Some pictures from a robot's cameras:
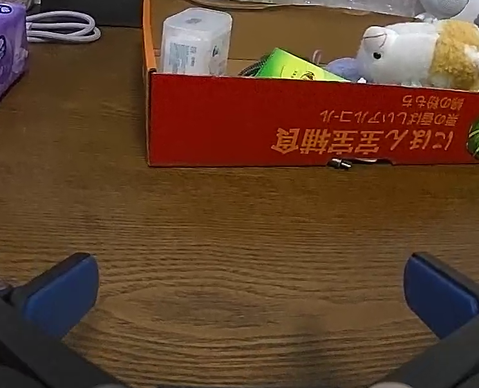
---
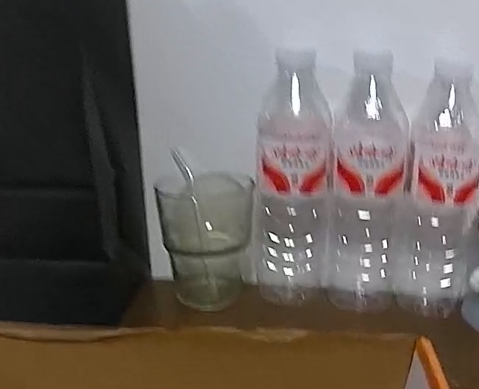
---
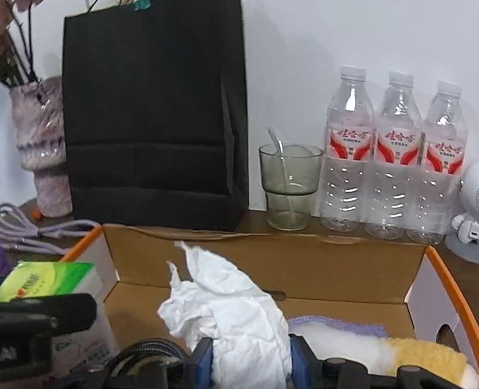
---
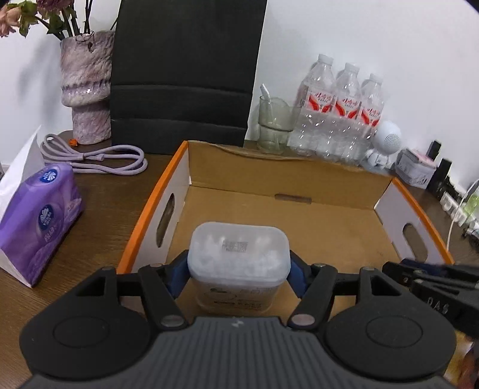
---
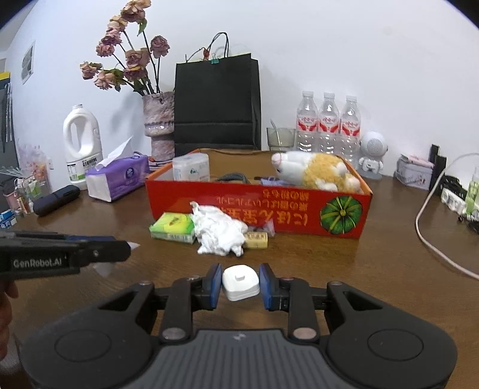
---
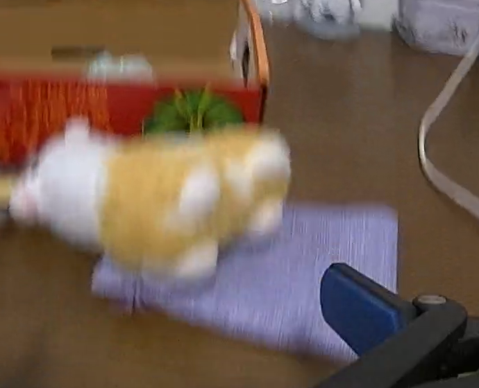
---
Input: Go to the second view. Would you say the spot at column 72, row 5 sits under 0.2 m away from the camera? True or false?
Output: false
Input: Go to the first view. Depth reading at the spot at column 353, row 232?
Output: approx. 0.300 m
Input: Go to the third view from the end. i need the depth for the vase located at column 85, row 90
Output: approx. 0.312 m
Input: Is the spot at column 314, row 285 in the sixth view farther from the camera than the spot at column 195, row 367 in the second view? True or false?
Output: false
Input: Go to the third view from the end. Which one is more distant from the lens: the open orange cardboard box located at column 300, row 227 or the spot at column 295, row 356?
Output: the open orange cardboard box located at column 300, row 227
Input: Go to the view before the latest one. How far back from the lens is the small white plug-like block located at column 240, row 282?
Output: approx. 0.118 m
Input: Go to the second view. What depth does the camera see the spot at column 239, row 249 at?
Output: approx. 0.488 m
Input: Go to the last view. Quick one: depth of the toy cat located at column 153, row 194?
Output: approx. 0.205 m
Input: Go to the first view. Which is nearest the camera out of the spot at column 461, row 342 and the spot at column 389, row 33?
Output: the spot at column 461, row 342
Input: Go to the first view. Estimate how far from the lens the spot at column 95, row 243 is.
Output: approx. 0.263 m
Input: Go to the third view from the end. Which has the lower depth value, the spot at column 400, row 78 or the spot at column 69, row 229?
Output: the spot at column 69, row 229
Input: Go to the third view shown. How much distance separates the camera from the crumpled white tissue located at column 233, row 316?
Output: approx. 0.129 m
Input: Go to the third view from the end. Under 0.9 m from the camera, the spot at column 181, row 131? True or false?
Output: true
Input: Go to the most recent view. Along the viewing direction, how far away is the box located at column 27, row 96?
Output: approx. 0.277 m
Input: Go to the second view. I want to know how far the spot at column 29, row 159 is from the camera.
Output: approx. 0.415 m
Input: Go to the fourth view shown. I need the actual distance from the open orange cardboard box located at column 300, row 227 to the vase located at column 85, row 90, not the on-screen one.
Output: approx. 0.445 m
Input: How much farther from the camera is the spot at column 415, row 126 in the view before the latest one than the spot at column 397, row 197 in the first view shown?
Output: 0.151 m
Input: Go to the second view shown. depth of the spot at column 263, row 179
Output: approx. 0.456 m
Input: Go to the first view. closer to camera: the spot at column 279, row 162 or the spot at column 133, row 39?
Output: the spot at column 279, row 162
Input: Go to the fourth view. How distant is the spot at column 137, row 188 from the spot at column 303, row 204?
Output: approx. 0.247 m
